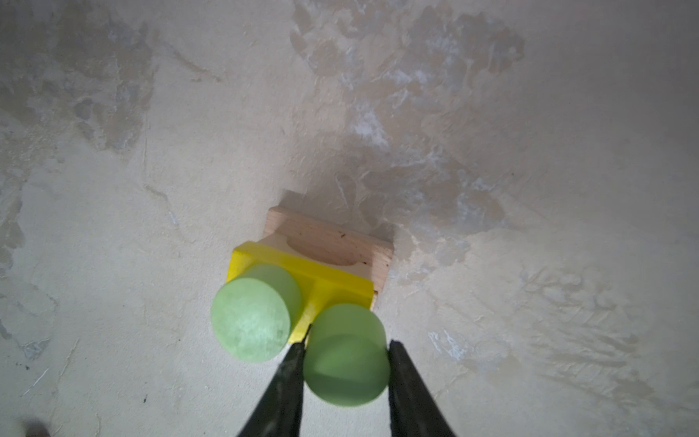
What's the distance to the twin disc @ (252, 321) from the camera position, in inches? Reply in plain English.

The twin disc @ (252, 321) sits 3.7in from the camera.

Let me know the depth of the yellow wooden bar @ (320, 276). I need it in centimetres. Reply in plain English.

In camera coordinates, the yellow wooden bar @ (320, 276) has a depth of 10.6cm.

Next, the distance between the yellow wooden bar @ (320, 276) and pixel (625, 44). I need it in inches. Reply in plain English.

A straight line from the yellow wooden bar @ (320, 276) to pixel (625, 44) would be 7.4in long.

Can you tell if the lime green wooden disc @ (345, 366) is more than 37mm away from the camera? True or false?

True.

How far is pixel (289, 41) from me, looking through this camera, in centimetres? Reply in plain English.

In this image, the depth of pixel (289, 41) is roughly 15.0cm.

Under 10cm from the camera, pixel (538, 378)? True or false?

False.

